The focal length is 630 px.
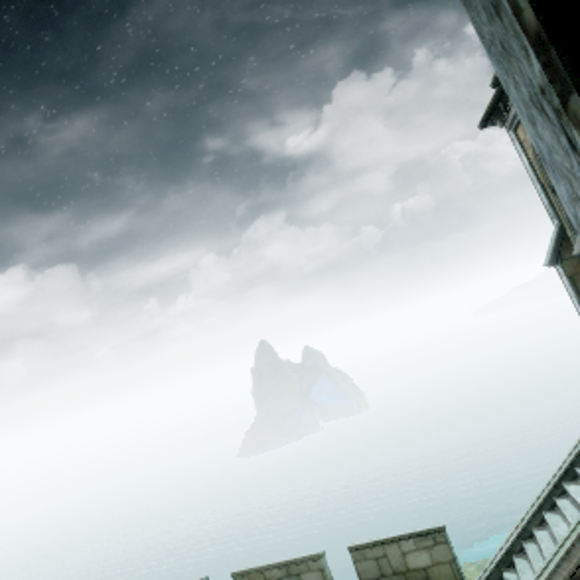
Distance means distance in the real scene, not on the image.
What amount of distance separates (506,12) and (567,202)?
34 cm

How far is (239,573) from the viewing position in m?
16.7

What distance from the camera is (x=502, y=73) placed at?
118 cm

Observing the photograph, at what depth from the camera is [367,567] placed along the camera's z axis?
52.9 ft

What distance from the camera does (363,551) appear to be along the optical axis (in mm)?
16149

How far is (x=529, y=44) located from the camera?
3.12 feet

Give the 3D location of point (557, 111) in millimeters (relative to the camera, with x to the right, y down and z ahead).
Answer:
(361, -259, 975)

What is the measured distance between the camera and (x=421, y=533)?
15.9m

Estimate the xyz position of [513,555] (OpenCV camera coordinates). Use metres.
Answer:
(4.43, 5.52, 15.28)

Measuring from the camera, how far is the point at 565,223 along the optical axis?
20.5m

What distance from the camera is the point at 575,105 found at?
93 cm

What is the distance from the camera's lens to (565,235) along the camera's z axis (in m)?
20.7

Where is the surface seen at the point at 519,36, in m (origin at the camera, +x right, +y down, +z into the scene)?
(0.32, -0.37, 0.98)
